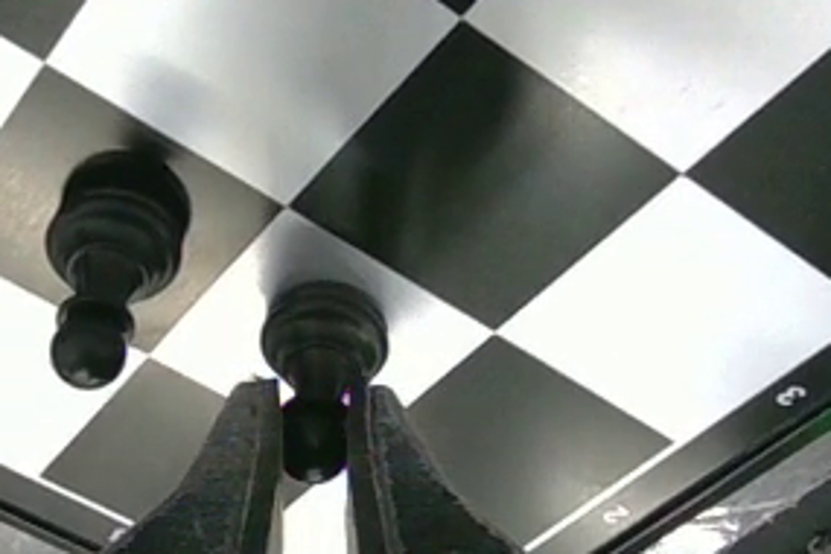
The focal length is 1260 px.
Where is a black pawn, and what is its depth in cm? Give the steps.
Pixel: (118, 225)
Edges: (56, 269), (176, 269)
Apparent size = 176 - 56 = 120 px
Actual size ≈ 1.3 cm
Depth = focal length * actual size / apparent size = 1260 * 1.3 / 120 = 13.7 cm
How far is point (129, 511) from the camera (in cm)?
18.5
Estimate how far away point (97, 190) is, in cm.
14.4
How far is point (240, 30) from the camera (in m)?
0.13
